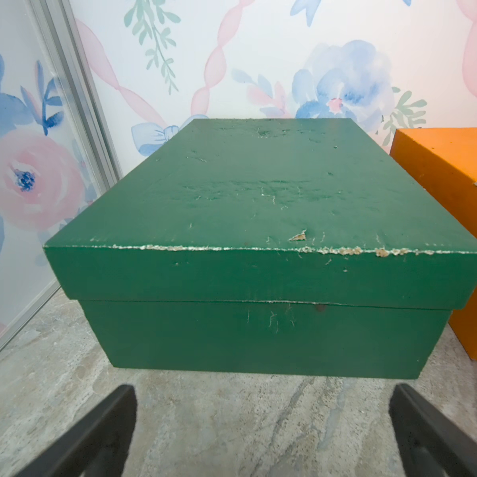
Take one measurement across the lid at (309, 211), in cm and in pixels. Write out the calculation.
Physical span ~ 23.8 cm
Edges: (90, 206), (451, 215)
Span in pixels = sqrt((451 - 90)**2 + (215 - 206)**2) = 361 px
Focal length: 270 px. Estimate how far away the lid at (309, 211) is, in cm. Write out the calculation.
Depth = focal length * physical span / span in pixels = 270 * 23.8 / 361 = 17.8 cm
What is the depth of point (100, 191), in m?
0.457
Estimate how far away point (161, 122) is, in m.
0.439
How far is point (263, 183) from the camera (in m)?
0.212
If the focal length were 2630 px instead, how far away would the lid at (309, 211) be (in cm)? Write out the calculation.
Depth = focal length * physical span / span in pixels = 2630 * 23.8 / 361 = 173.4 cm
